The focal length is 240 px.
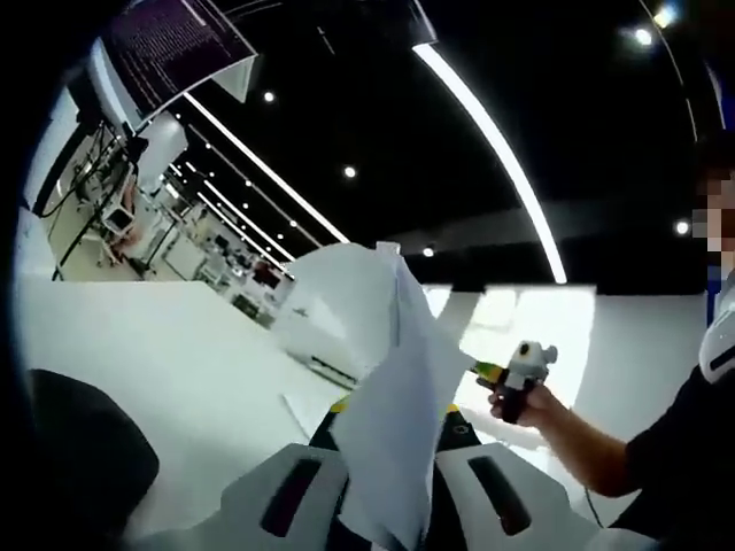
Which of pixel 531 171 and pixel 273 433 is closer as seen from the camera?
pixel 273 433

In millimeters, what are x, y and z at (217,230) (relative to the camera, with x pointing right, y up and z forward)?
(-4380, 1178, 4986)

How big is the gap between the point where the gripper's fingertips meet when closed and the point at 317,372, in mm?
759

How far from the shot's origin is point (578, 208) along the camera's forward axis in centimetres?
186.0

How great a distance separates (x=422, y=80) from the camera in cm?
168.5

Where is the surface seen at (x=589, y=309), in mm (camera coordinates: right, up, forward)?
(2448, -404, 2176)

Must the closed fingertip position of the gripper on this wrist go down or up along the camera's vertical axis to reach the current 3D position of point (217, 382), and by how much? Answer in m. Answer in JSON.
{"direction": "down", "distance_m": 0.069}

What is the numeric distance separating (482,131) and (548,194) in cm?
106.5

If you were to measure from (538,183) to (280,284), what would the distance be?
5.831 meters

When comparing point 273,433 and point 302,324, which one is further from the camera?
point 302,324

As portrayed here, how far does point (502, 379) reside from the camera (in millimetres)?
342

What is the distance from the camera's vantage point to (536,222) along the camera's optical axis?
187.3 cm

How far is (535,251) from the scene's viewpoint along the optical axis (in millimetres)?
2752

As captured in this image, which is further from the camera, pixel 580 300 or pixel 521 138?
pixel 580 300

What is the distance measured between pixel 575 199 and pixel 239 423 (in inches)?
108.39

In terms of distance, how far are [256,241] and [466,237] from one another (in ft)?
16.884

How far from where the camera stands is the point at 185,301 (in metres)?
0.371

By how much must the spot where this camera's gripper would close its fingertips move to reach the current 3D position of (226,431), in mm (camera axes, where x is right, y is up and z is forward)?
(-129, -75, 8)

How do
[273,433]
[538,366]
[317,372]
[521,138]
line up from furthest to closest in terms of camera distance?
[521,138]
[317,372]
[538,366]
[273,433]

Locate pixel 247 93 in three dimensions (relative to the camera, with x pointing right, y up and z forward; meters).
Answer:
(-1.853, 2.395, 2.072)

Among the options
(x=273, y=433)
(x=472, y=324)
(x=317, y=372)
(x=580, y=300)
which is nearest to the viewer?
(x=273, y=433)

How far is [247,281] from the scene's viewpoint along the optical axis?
347.3 cm

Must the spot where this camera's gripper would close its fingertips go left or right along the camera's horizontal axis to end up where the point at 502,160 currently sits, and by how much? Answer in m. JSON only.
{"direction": "right", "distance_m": 0.899}

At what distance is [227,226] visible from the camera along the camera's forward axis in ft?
17.102

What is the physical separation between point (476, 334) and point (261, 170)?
16.696 feet

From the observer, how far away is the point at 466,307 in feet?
12.088

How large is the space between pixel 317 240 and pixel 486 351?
450.7 cm
